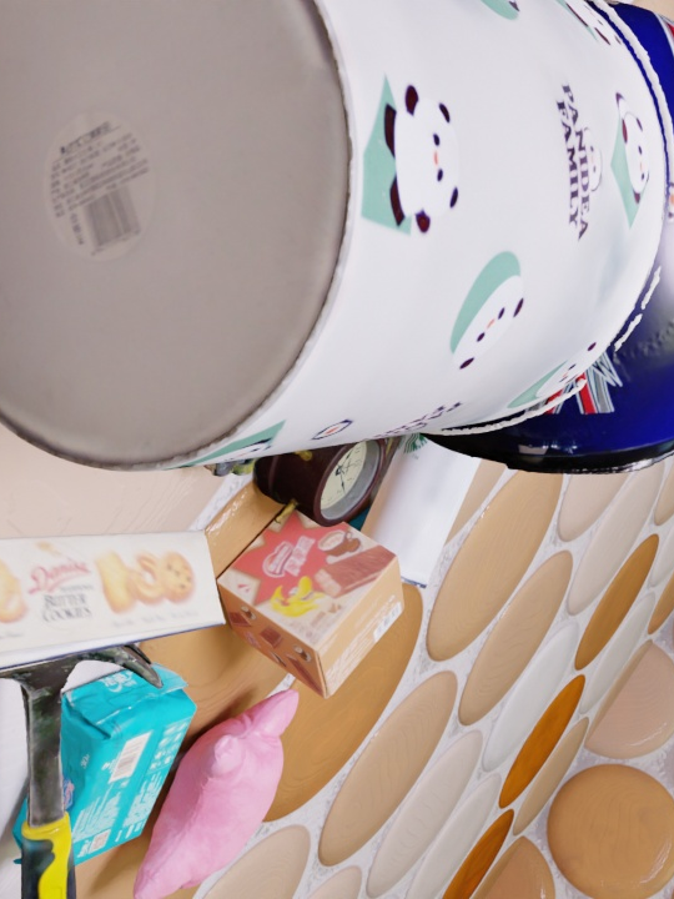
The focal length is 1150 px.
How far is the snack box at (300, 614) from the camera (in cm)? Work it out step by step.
Endpoints: (364, 535), (262, 653)
Real size ≈ 11.3 cm
Size in pixels = √((364 − 262)² + (653 − 535)²) = 156 px
Distance from the camera = focal length × real size ÷ size in pixels = 1150 × 11.3 ÷ 156 = 83.3 cm
